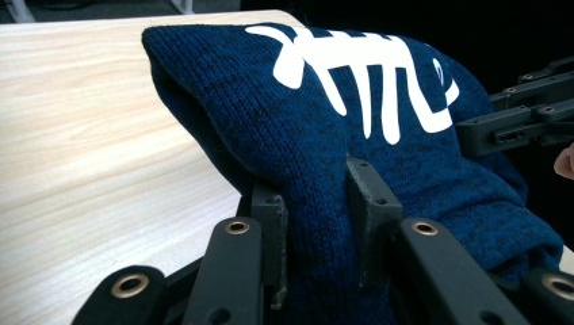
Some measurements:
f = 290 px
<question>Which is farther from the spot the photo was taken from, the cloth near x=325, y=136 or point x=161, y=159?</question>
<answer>point x=161, y=159</answer>
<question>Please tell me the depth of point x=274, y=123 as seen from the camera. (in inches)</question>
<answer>3.2 inches</answer>
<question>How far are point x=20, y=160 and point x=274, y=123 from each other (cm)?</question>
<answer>25.3 centimeters</answer>
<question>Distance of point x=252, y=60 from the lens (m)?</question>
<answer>0.087 meters</answer>
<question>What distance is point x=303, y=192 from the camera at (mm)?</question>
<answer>81 millimeters</answer>
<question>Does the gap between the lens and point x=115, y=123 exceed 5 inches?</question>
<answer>yes</answer>
